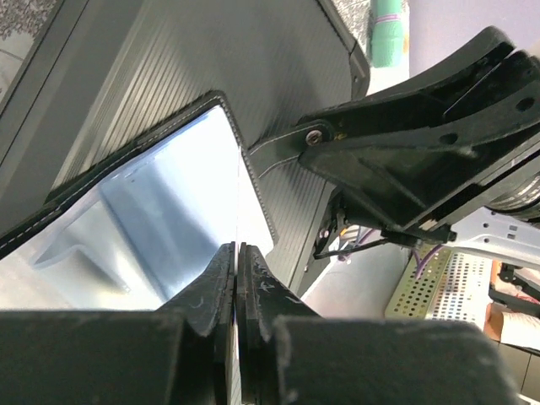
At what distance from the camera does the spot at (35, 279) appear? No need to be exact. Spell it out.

Thirteen centimetres.

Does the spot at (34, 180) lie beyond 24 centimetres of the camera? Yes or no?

No.

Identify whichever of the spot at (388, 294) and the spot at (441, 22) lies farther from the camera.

The spot at (388, 294).

